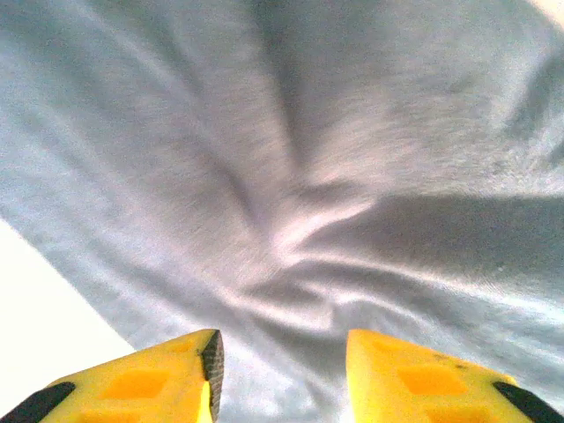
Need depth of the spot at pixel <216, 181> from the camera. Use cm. 12.2 cm
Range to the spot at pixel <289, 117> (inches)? 3.9 in
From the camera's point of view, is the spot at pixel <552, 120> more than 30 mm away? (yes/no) Yes
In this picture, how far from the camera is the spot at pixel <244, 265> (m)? 0.139 m
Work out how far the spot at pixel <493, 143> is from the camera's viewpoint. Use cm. 8.3 cm
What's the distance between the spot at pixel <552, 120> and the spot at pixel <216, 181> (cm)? 9.6 cm
